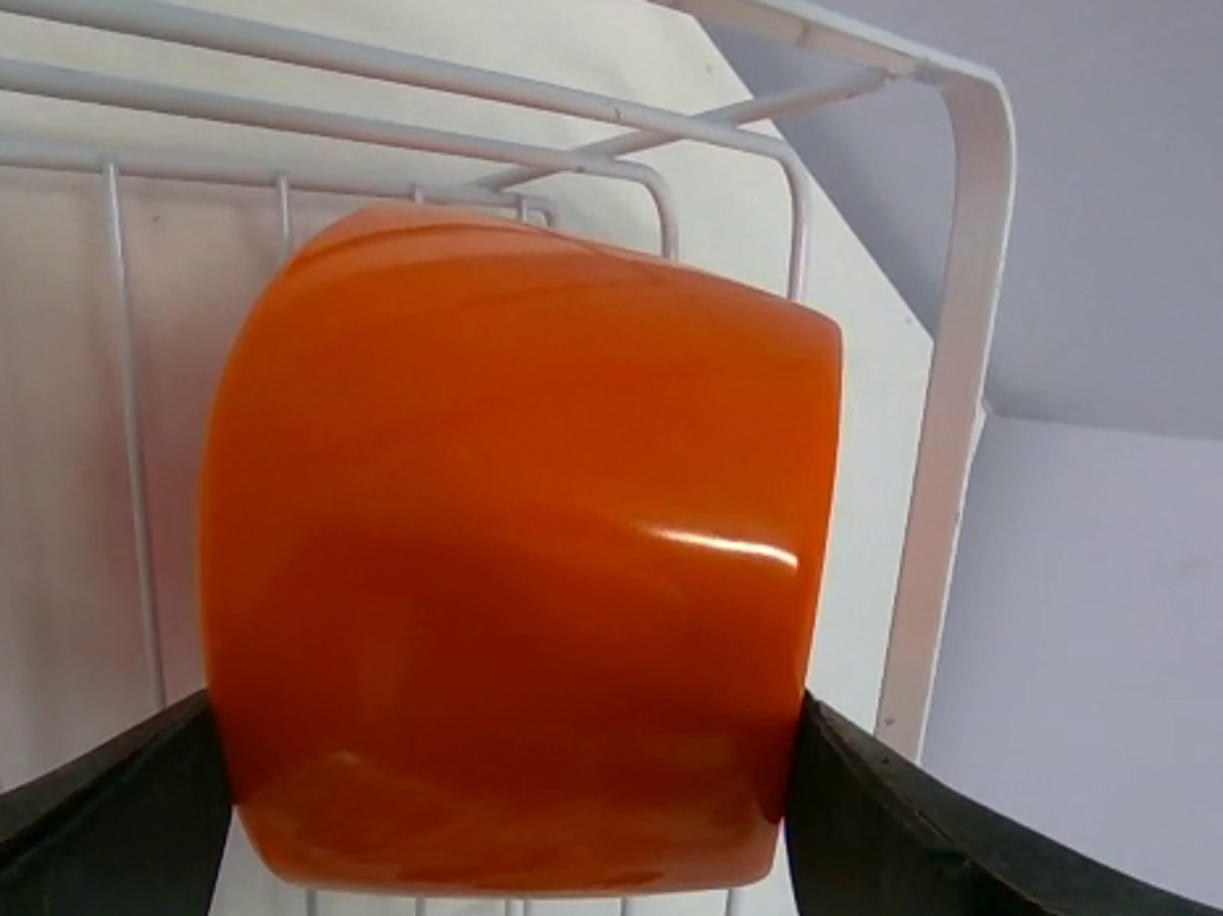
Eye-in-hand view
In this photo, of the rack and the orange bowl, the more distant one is the rack.
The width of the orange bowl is seven centimetres.
